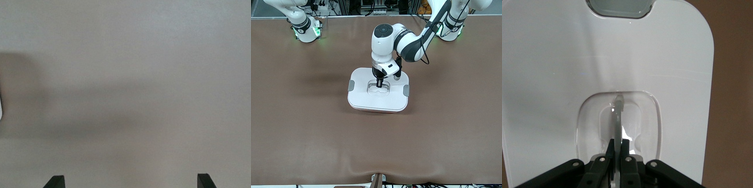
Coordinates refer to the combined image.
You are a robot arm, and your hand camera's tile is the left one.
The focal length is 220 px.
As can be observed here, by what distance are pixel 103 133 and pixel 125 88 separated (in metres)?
0.15

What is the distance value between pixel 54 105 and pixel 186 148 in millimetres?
407

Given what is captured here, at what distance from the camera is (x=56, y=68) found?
644 millimetres

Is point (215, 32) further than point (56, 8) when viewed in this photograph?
No

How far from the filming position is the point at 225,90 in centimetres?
59.9

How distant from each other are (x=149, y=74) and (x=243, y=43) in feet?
0.87

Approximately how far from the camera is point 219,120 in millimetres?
620

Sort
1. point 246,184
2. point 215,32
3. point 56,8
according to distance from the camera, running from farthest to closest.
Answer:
point 246,184, point 56,8, point 215,32

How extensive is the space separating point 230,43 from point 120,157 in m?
0.45

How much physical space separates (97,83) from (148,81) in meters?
0.14

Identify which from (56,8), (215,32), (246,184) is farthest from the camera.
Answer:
(246,184)

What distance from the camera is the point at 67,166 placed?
2.325 ft

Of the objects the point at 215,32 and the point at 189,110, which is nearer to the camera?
the point at 215,32

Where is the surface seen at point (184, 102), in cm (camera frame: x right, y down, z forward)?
(16.6, 2.5, 62.1)

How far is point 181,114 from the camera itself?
0.63 meters

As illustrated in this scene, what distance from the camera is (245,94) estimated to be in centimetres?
59.4

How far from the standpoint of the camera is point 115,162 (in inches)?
27.06

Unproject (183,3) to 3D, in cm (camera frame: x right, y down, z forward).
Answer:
(14.9, -23.4, 56.5)

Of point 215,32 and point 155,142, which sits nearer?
point 215,32

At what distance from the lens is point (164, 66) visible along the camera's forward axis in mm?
606

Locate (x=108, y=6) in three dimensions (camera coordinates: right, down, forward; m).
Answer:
(-0.043, -0.228, 0.590)

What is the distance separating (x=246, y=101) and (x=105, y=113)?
0.40 meters

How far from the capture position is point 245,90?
1.942 feet
